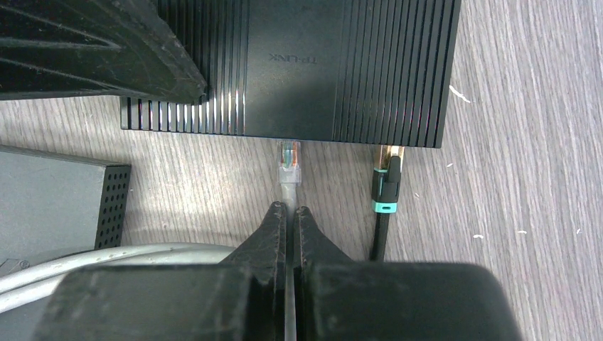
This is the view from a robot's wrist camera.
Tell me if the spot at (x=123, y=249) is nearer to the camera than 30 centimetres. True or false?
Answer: True
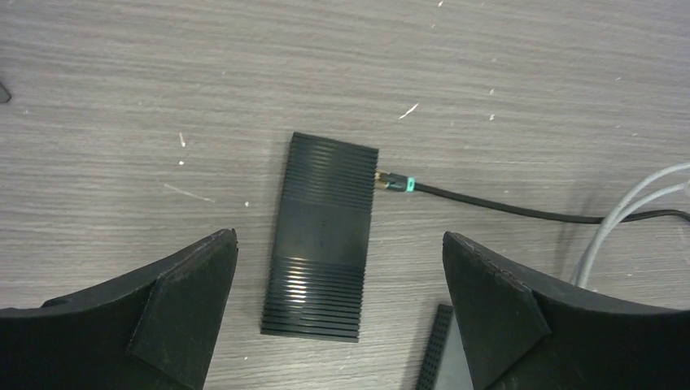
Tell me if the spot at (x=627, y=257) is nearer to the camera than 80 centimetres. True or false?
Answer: True
